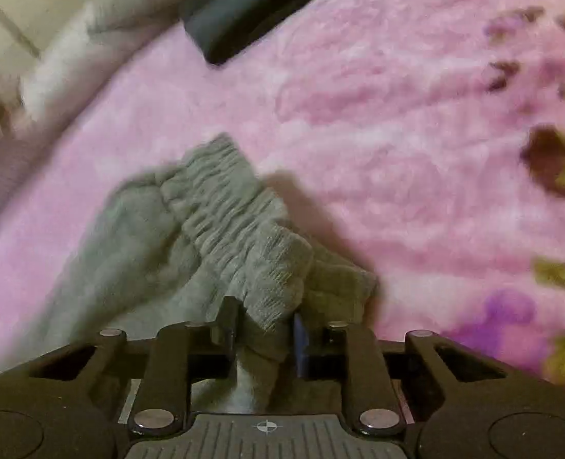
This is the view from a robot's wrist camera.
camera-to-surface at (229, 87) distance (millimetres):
371
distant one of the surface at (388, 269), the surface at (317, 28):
surface at (317, 28)
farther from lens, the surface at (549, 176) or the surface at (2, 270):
surface at (2, 270)
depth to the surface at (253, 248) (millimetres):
131
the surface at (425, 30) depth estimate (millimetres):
250
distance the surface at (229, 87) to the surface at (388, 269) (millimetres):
277
